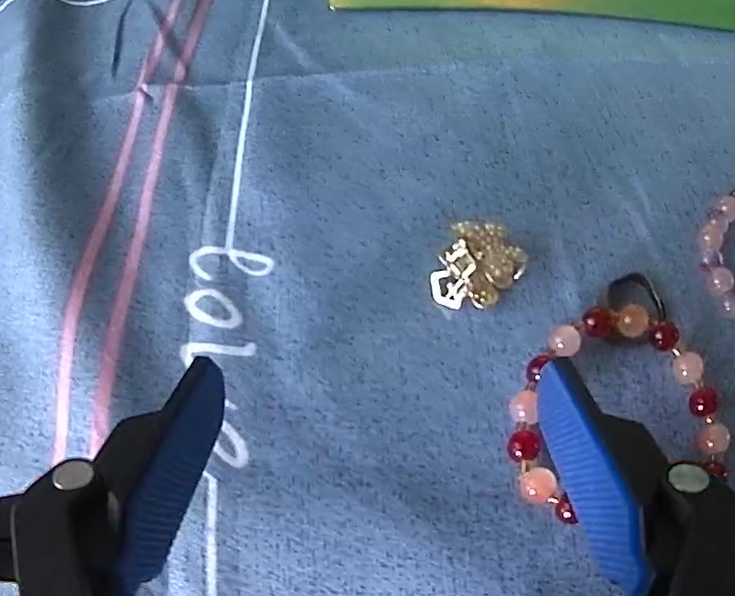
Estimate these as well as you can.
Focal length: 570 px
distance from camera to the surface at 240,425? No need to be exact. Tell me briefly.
Approximately 5 inches.
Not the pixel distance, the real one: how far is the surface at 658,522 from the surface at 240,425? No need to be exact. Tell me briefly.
Looks like 4 inches.
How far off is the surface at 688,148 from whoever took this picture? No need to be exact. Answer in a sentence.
Its depth is about 7 inches.
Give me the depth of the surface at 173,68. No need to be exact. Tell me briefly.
About 8 inches from the camera.
